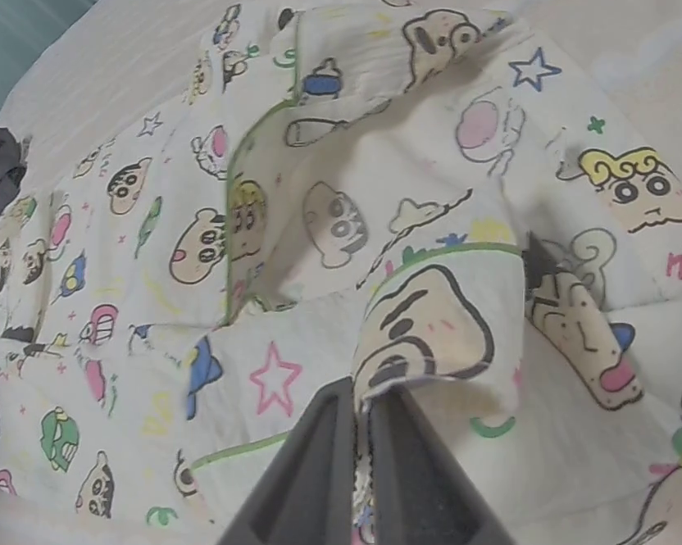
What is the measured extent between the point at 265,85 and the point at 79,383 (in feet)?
0.725

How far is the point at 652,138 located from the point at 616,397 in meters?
0.104

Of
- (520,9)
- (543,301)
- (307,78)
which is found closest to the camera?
(543,301)

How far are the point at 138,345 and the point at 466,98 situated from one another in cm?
21.3

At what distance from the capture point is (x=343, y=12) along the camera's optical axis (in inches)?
6.40

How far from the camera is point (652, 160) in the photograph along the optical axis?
5.39 inches

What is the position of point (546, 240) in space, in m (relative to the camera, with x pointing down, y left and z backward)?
(-0.010, -0.079, -0.154)

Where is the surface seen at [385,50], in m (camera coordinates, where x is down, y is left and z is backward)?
(-0.097, -0.020, -0.169)

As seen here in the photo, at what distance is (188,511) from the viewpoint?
188 millimetres

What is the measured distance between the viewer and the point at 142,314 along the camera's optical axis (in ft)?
0.797

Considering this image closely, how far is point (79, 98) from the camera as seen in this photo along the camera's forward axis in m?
0.578

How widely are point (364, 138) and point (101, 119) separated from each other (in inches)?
16.86

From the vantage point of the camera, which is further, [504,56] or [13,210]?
[13,210]

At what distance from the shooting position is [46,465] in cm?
25.7

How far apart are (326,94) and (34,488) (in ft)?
1.066

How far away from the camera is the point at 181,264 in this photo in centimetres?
24.6

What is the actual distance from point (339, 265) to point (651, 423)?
140mm

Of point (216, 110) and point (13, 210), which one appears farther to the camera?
point (13, 210)

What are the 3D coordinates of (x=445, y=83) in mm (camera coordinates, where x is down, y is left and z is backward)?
(-95, -54, -197)

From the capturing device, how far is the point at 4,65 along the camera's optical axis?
136.4cm

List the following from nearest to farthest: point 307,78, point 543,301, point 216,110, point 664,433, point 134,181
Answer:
point 664,433 → point 543,301 → point 307,78 → point 216,110 → point 134,181

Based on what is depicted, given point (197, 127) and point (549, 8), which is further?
point (197, 127)

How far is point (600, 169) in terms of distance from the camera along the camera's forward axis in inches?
5.84
